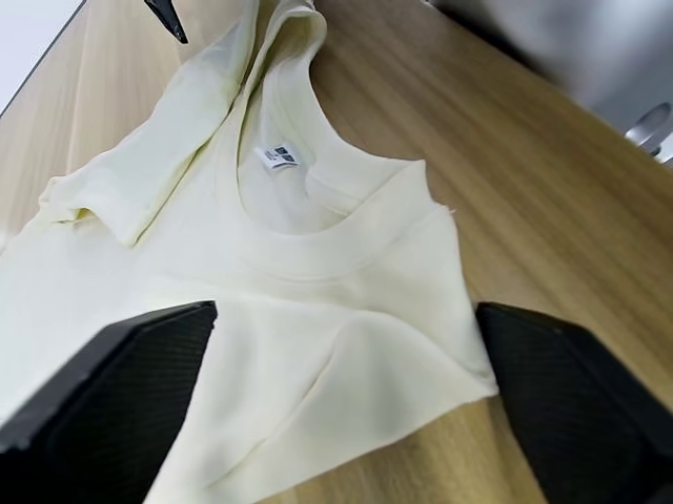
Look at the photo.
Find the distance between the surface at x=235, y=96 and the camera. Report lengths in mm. Roughly 212 mm from the viewpoint.
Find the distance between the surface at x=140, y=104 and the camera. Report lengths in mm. Roughly 281 mm from the viewpoint.
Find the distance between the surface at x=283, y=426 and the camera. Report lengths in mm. Roughly 113 mm from the viewpoint.
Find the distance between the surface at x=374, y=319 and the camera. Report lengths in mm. Roughly 99 mm from the viewpoint.
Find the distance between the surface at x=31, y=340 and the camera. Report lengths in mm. Roughly 213 mm from the viewpoint.
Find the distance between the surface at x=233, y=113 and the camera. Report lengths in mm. Roughly 207 mm from the viewpoint.
